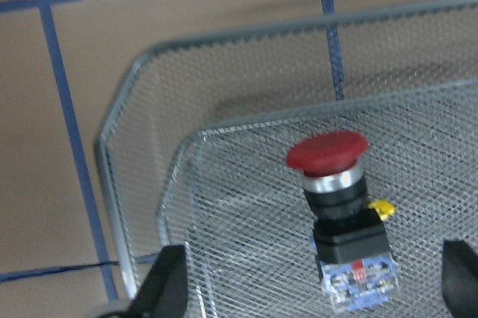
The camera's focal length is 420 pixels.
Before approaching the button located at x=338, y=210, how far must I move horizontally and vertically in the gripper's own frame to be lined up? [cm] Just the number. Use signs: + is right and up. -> [2.6, -3.0]
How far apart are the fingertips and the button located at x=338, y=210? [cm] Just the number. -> 12.7
